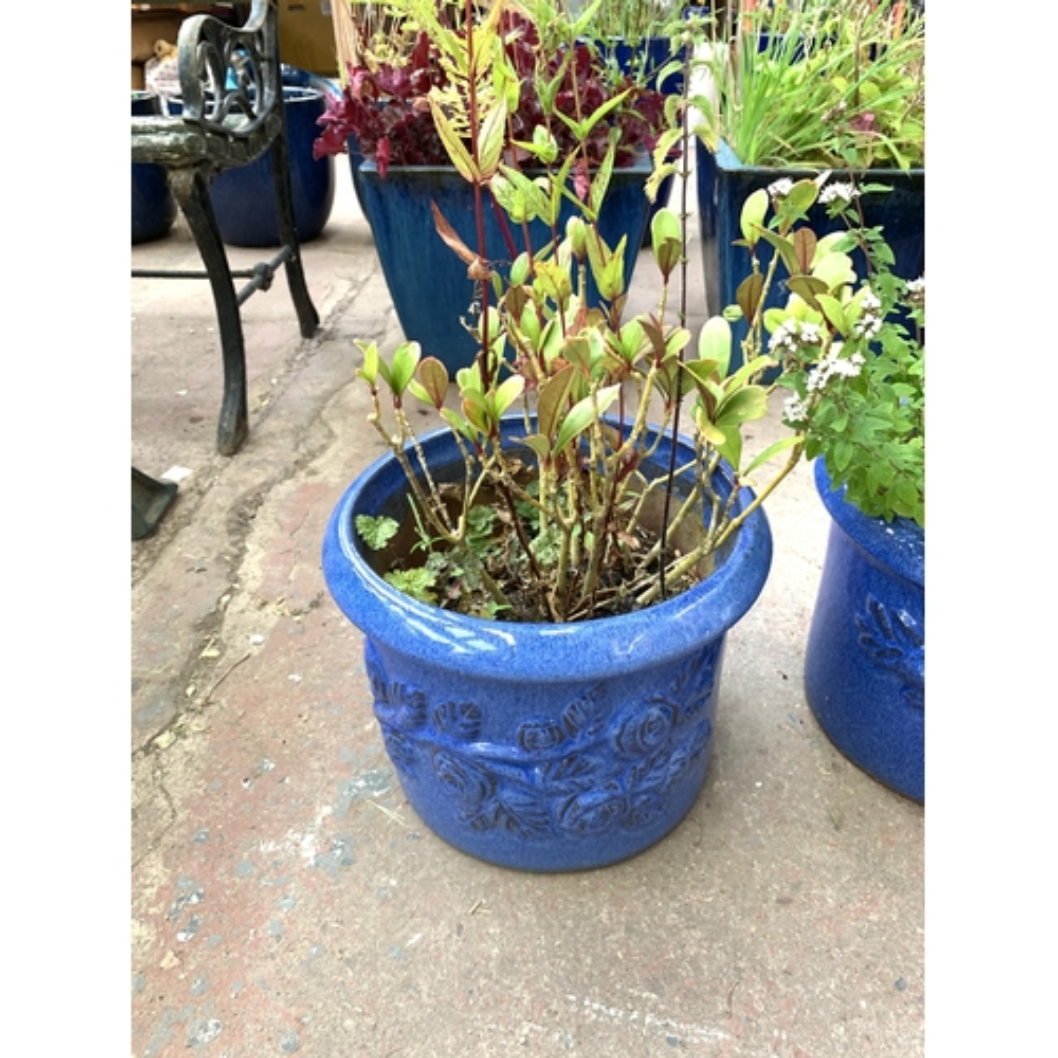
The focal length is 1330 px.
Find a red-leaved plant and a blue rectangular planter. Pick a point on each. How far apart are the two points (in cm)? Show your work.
Red-leaved plant: pixel (415, 132), depth ~ 180.7 cm
Blue rectangular planter: pixel (439, 265), depth ~ 188.2 cm
Offset in the image plane ~ 16.9 cm
Depth offset = 188.2 - 180.7 = 7.5 cm
Straight-line distance = sqrt(offset in the image plane**2 + depth offset**2) = sqrt(16.9**2 + 7.5**2) = 18.5 cm
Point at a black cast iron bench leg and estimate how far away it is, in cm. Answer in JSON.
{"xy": [223, 303], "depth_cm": 183.6}
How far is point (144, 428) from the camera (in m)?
1.928
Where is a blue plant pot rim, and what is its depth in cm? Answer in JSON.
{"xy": [540, 640], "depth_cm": 104.5}
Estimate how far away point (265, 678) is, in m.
1.438
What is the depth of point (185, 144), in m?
1.646
